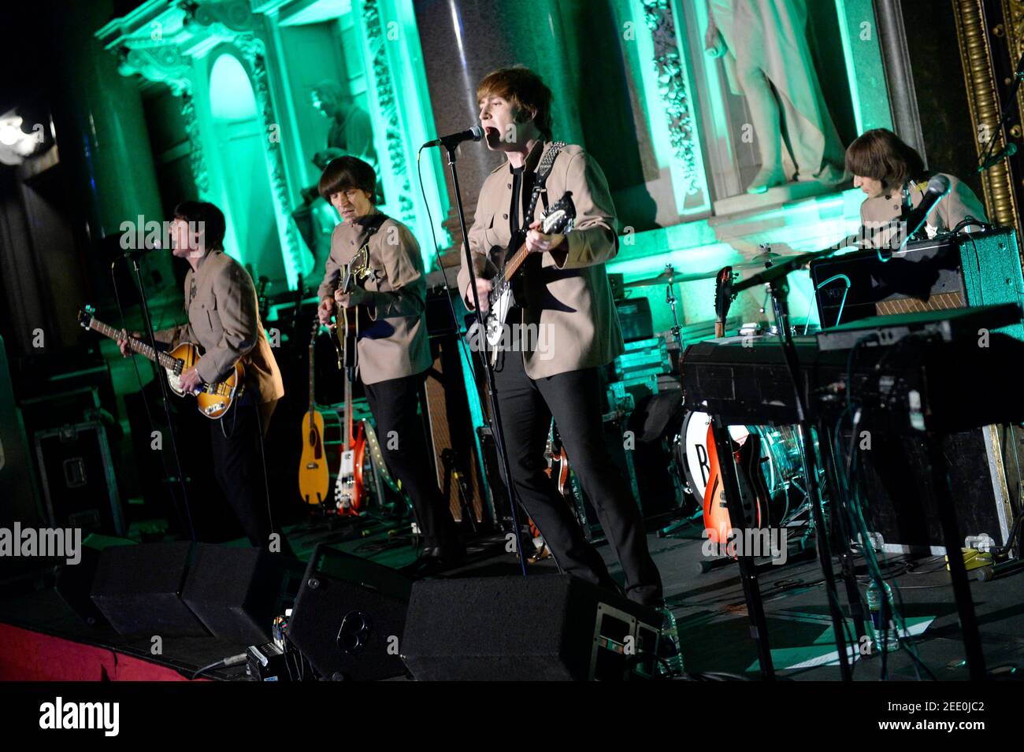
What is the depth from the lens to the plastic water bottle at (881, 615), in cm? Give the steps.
Edge pixels: (875, 579), (889, 650)
True size across the view ≈ 23.1 cm
Size in the image = √((889 - 875)² + (650 - 579)²) = 72 px
Focal length ≈ 1050 px
Distance = focal length · true size / size in the image = 1050 · 23.1 / 72 = 336.9 cm
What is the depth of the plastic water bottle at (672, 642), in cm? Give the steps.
Edge pixels: (664, 607), (673, 676)
True size across the view ≈ 22.9 cm
Size in the image = √((673 - 664)² + (676 - 607)²) = 70 px
Distance = focal length · true size / size in the image = 1050 · 22.9 / 70 = 343.5 cm
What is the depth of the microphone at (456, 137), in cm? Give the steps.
Edge pixels: (420, 150), (483, 129)
True size across the view ≈ 22.0 cm
Size in the image = √((483 - 420)² + (150 - 129)²) = 66 px
Distance = focal length · true size / size in the image = 1050 · 22.0 / 66 = 350.0 cm
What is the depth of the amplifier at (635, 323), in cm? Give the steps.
Edge pixels: (630, 298), (638, 341)
True size across the view ≈ 25.2 cm
Size in the image = √((638 - 630)² + (341 - 298)²) = 44 px
Distance = focal length · true size / size in the image = 1050 · 25.2 / 44 = 601.4 cm
